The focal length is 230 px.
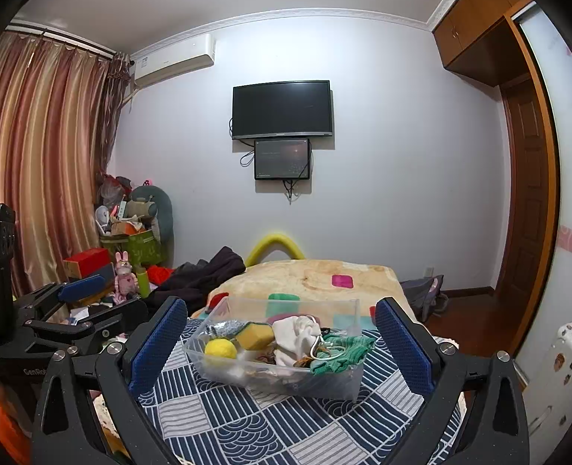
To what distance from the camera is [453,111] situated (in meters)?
1.32

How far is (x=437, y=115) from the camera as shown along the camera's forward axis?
1360mm

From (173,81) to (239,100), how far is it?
0.76m

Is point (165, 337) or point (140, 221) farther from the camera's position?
point (140, 221)

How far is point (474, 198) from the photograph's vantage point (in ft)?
4.74

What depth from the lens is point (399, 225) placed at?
5.226 feet

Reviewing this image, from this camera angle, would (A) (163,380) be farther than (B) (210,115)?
No

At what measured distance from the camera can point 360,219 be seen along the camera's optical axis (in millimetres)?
1623

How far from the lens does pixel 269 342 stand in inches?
12.02

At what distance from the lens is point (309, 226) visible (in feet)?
5.52

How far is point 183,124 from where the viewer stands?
162.7cm

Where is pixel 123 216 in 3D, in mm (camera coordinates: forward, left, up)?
(1535, 1315, 139)

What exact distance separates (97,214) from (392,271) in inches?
86.35

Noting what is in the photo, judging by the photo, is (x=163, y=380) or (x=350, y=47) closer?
(x=163, y=380)

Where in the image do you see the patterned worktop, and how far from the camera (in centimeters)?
(249,429), 21.2 centimeters

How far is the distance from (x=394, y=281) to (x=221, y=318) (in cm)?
74.3

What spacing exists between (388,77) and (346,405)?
6.389 feet

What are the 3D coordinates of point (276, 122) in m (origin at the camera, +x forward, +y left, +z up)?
(1.487, 0.060, 0.769)
